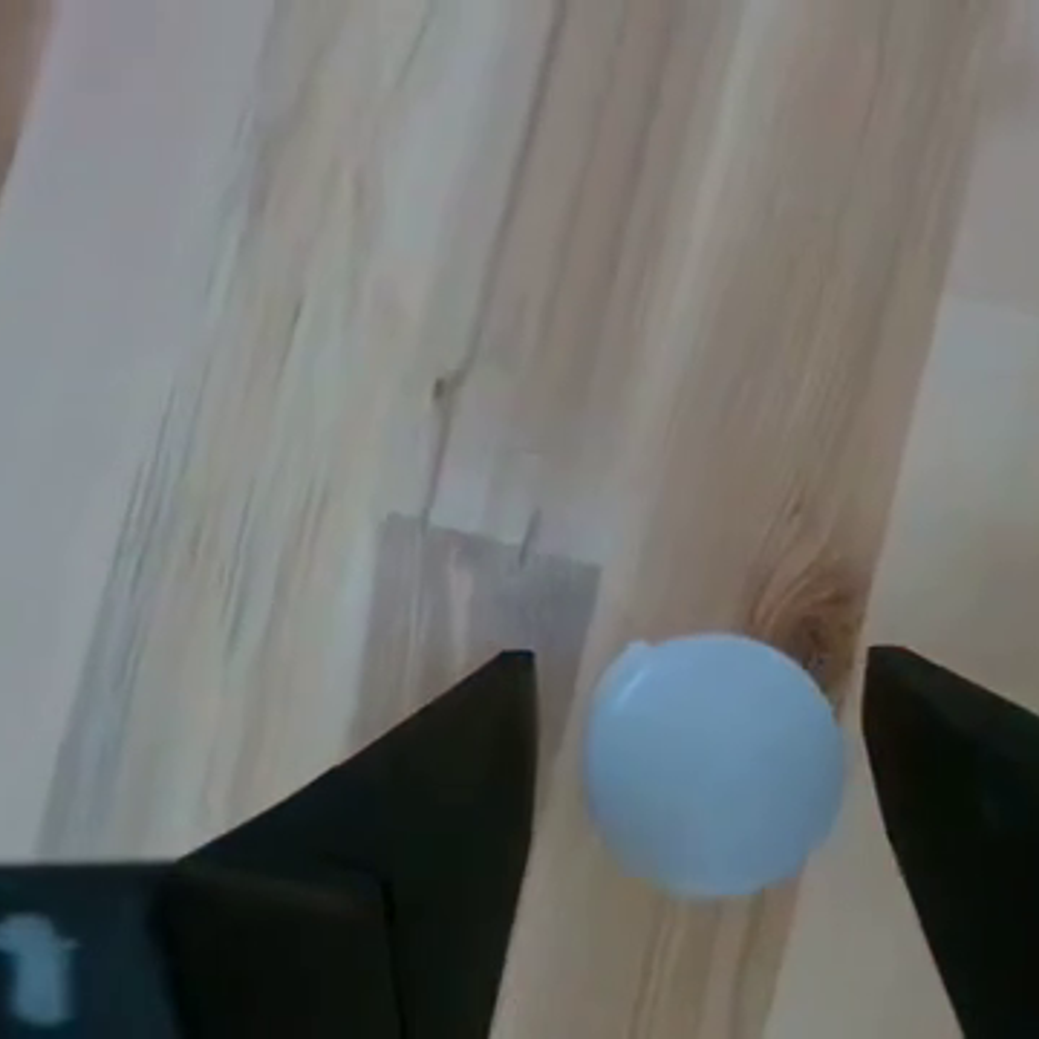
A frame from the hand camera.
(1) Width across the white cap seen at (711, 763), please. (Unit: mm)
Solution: 26 millimeters
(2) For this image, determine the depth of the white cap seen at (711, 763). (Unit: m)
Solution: 0.093 meters
